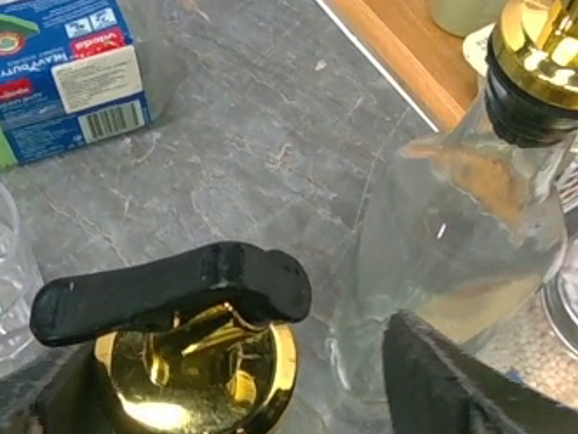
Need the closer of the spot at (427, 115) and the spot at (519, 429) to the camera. spot at (519, 429)
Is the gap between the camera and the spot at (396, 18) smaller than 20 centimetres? No.
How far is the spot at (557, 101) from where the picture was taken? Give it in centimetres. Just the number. 15.4
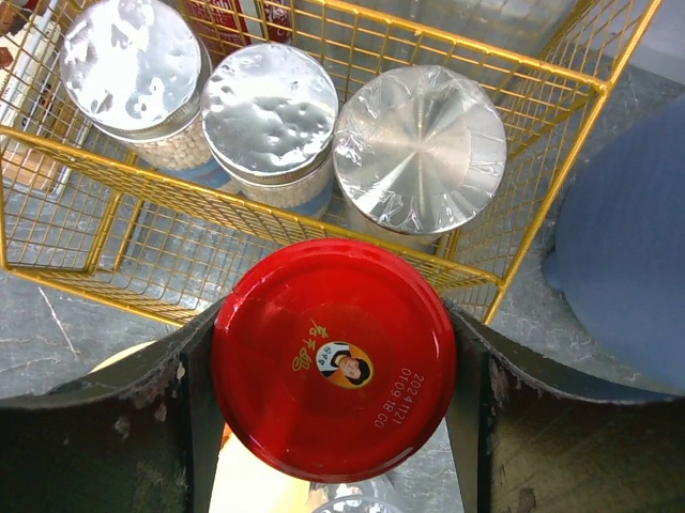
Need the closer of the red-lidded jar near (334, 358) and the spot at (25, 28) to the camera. red-lidded jar near (334, 358)
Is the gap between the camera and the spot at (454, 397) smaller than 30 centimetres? Yes.
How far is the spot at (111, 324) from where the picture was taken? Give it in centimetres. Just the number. 34.2
